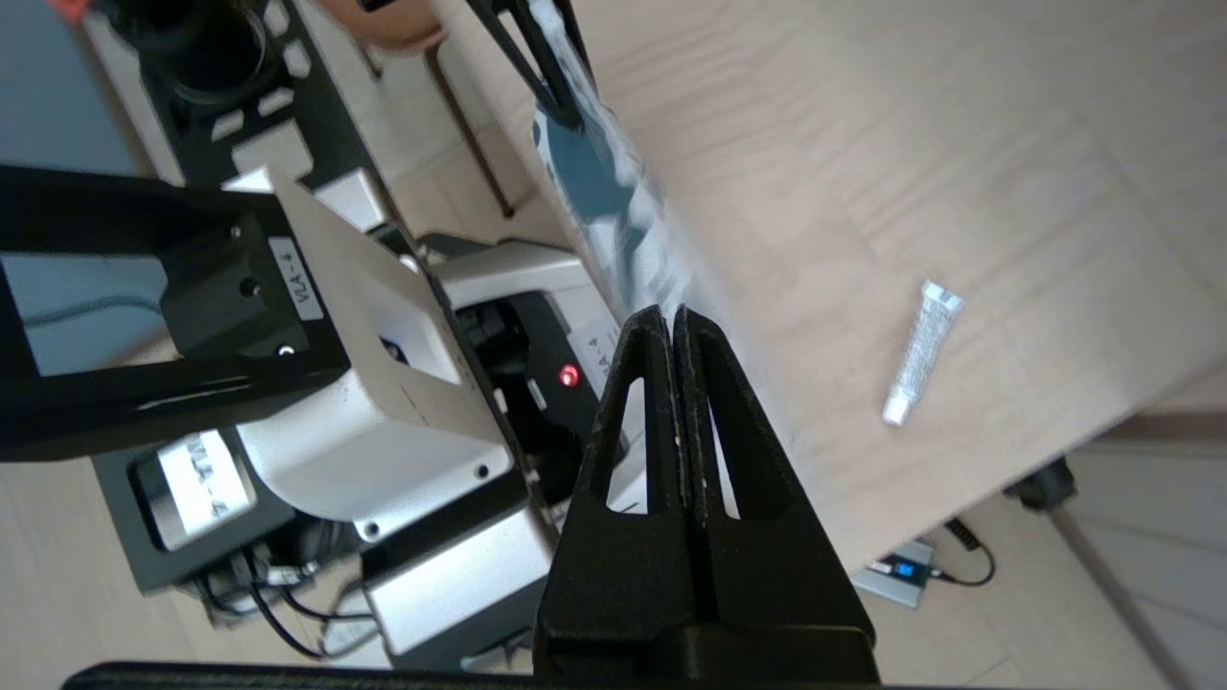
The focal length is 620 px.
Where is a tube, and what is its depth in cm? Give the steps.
Position in the image: (943, 303)
Edges: (884, 421), (945, 290)
Span in pixels = sqrt((945 - 884)^2 + (421 - 290)^2) = 145 px
Real span: about 7.3 cm
Distance = focal length * real span / span in pixels = 620 * 7.3 / 145 = 31.2 cm
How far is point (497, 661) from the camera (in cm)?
46.3
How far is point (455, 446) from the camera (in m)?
0.393
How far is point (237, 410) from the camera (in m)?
0.234
